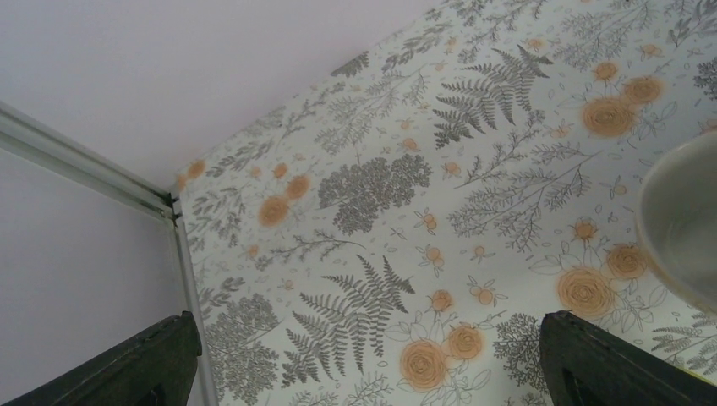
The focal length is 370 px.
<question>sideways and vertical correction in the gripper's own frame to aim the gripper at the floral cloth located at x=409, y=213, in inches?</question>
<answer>1.8 in right and 3.9 in down.</answer>
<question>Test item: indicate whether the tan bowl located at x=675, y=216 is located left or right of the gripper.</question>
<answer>Right.</answer>
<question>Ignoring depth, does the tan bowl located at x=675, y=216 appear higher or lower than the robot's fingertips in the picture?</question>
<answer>Higher.</answer>
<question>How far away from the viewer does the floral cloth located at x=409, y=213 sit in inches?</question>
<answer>Approx. 14.8 in.</answer>
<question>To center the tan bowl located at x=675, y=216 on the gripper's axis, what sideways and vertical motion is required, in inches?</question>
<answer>8.2 in right and 1.6 in down.</answer>
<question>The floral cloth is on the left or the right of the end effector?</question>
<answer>Right.</answer>
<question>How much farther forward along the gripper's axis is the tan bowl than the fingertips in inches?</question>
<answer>Approx. 5.8 in.</answer>
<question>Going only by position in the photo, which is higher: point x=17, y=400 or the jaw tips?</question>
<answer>The jaw tips.</answer>
